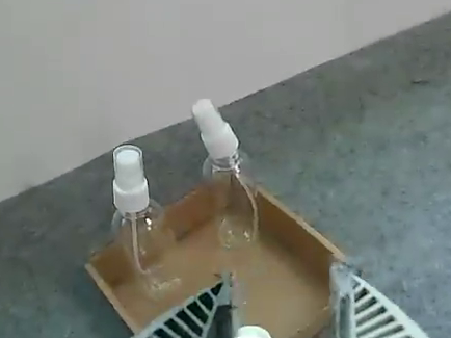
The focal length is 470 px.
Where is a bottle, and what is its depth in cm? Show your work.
Position in the image: (140, 230)
Edges: (113, 231), (163, 212)
Size in pixels = sqrt((163 - 113)^2 + (231 - 212)^2) = 53 px
Physical size ≈ 3.8 cm
Depth = focal length * physical size / size in pixels = 470 * 3.8 / 53 = 33.7 cm
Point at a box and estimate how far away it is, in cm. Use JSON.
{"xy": [282, 271], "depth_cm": 39.7}
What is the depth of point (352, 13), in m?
0.559
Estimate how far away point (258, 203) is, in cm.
41.2
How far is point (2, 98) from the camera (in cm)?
41.8
